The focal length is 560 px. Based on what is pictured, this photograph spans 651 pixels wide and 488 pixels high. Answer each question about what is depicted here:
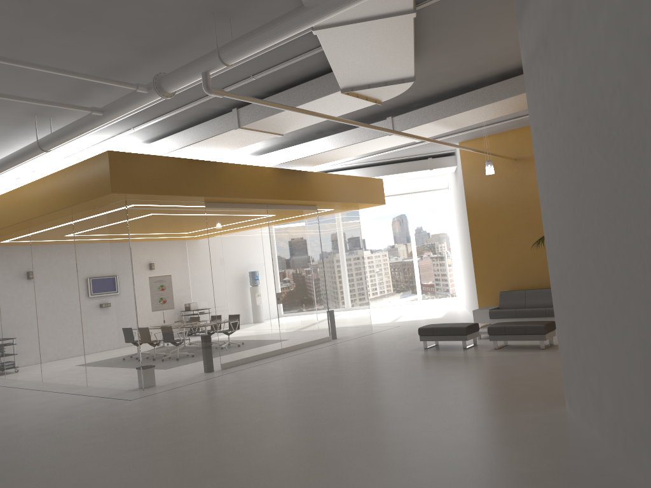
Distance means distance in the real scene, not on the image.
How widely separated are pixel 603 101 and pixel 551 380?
14.4 feet

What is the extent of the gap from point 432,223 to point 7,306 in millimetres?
14867

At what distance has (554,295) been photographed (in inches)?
231

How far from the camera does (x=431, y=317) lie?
53.9 feet

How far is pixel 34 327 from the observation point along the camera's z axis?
1207 cm

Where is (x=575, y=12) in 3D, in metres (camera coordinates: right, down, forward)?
(1.84, -1.71, 4.16)

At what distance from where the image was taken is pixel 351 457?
5050mm

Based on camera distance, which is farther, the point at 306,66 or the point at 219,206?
the point at 219,206

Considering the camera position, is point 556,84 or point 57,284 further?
point 57,284

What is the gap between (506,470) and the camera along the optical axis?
437cm

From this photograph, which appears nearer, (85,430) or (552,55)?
(552,55)

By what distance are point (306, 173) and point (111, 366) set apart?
5.73m

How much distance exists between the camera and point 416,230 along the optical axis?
22178 millimetres

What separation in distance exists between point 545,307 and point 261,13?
344 inches

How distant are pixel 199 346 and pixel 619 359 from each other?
26.1 feet

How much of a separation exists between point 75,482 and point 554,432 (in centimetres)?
442

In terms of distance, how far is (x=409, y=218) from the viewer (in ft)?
72.8

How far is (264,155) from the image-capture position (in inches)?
482

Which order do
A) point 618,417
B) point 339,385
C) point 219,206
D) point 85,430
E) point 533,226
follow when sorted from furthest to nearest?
point 533,226 → point 219,206 → point 339,385 → point 85,430 → point 618,417

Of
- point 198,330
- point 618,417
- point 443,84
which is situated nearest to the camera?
point 618,417

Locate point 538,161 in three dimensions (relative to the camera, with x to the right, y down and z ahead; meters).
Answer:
(2.21, -0.86, 5.85)

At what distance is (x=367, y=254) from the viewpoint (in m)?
22.5

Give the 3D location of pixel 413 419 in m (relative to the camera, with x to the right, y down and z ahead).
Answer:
(0.94, 1.88, 6.04)
